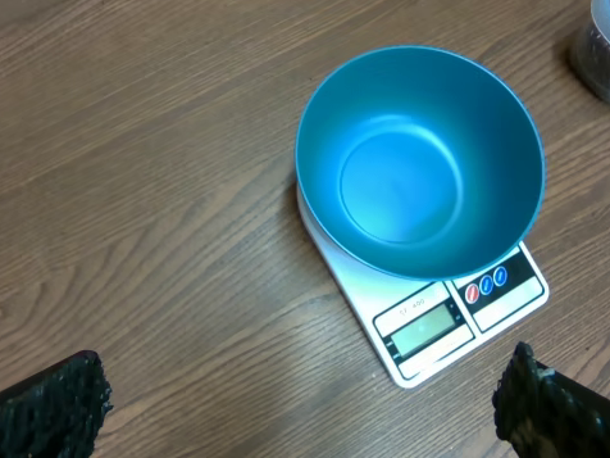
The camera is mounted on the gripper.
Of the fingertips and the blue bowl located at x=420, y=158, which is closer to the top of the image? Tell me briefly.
The blue bowl located at x=420, y=158 is nearer the top of the image than the fingertips.
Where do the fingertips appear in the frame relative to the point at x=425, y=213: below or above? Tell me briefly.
In the frame, the fingertips are below the point at x=425, y=213.
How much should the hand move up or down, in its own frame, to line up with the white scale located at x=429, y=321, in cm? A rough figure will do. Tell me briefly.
Go 14 cm down.
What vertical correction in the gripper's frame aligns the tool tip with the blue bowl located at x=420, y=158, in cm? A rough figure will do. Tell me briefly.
It's 3 cm down.
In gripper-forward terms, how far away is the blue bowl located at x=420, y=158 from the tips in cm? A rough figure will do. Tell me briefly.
Still 26 cm.
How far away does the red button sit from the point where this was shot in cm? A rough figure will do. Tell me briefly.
Roughly 34 cm from the viewpoint.
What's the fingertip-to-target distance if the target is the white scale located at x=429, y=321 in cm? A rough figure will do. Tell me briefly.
I estimate 26 cm.
